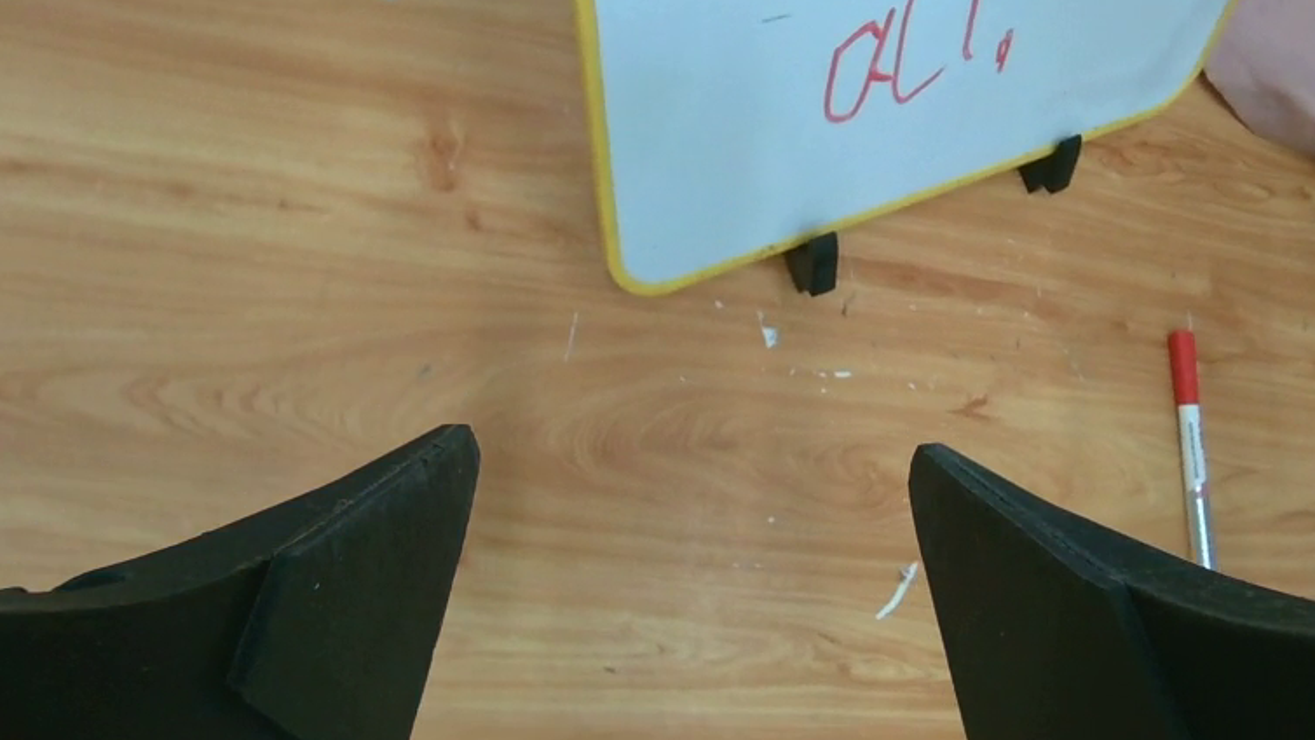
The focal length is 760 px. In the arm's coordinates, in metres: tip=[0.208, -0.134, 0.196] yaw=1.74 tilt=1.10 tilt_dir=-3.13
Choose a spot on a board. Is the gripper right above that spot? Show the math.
Board: pixel (831, 74)
Spot straight below the gripper: (566, 485)
Error right in the image ≈ 0.079 m
Error up in the image ≈ 0.152 m
Image right, in the arm's axes = (cos(yaw), sin(yaw)) = (cos(1.74), sin(1.74)) = (-0.168, 0.986)
Image up, in the arm's axes = (-sin(yaw), cos(yaw)) = (-0.986, -0.168)
Move = error right × image right + error up × image up = 0.079 × (-0.168, 0.986) + 0.152 × (-0.986, -0.168) = (-0.163, 0.052) m
New position = tip + move = (0.208, -0.134) + (-0.163, 0.052) = (0.045, -0.082) m
Distance to move = √((-0.163)² + 0.052²) = 0.171 m
Lined up (within 0.02 m)? 0.171 ≥ 0.02, so no
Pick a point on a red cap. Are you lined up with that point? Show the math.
Red cap: pixel (1181, 341)
Spot straight below the gripper: (566, 485)
Error right in the image ≈ 0.338 m
Error up in the image ≈ 0.087 m
Image right, in the arm's axes = (cos(yaw), sin(yaw)) = (cos(1.74), sin(1.74)) = (-0.168, 0.986)
Image up, in the arm's axes = (-sin(yaw), cos(yaw)) = (-0.986, -0.168)
Move = error right × image right + error up × image up = 0.338 × (-0.168, 0.986) + 0.087 × (-0.986, -0.168) = (-0.143, 0.319) m
New position = tip + move = (0.208, -0.134) + (-0.143, 0.319) = (0.065, 0.185) m
Distance to move = √((-0.143)² + 0.319²) = 0.350 m
Lined up (within 0.02 m)? 0.350 ≥ 0.02, so no
